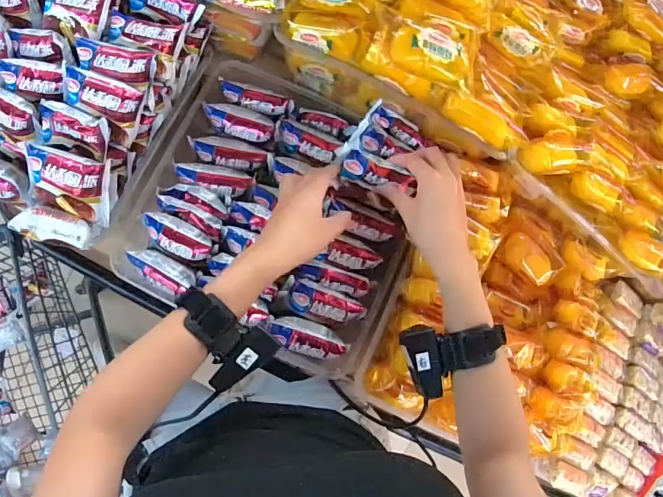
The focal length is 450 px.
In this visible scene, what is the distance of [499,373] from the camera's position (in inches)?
15.36

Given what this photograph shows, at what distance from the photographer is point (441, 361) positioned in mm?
410

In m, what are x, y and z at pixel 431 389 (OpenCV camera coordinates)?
(0.101, 0.131, 0.409)

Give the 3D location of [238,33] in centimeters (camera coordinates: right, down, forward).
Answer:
(-10.2, -26.8, 50.1)

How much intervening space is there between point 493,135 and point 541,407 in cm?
31.3

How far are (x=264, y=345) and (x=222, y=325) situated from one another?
0.042 metres

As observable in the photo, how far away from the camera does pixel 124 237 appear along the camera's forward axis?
18.50 inches

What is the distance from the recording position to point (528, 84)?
479mm

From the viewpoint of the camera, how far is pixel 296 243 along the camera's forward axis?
0.410 meters

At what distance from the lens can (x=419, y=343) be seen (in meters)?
0.411

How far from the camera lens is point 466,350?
1.311 ft

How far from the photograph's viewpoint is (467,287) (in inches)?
16.02

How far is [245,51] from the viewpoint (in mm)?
541

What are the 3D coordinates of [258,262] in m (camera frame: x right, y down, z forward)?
(-0.064, 0.012, 0.389)

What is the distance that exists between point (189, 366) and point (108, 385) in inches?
3.00
